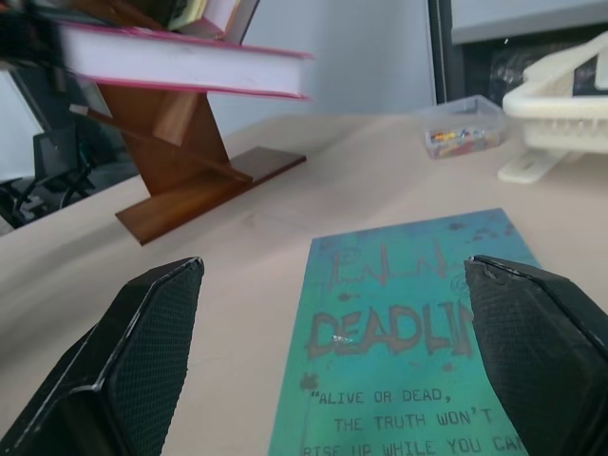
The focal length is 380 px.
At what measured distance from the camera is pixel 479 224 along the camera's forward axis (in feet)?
0.947

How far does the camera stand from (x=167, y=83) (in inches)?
9.82

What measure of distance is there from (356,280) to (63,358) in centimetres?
22.7

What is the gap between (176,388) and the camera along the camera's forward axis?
7.9cm

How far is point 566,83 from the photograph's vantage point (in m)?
0.334

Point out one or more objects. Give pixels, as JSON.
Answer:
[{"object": "wooden bookshelf", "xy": [176, 158]}]

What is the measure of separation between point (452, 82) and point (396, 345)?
710 millimetres

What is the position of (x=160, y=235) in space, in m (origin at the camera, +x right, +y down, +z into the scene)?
(-0.181, 0.010, 0.487)

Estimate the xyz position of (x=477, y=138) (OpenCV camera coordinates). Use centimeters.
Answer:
(21.5, -10.8, 44.9)

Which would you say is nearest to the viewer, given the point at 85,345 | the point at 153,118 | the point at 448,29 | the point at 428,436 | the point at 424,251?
the point at 85,345

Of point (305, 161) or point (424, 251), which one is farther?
point (305, 161)

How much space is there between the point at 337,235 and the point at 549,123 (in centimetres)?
19.1

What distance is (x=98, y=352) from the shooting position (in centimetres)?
6.0

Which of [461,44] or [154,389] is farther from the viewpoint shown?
[461,44]

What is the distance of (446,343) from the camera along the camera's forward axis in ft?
0.664

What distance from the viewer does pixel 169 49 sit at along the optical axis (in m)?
0.242

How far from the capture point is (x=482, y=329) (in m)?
0.091

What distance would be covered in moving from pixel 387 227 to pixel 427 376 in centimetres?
15.8
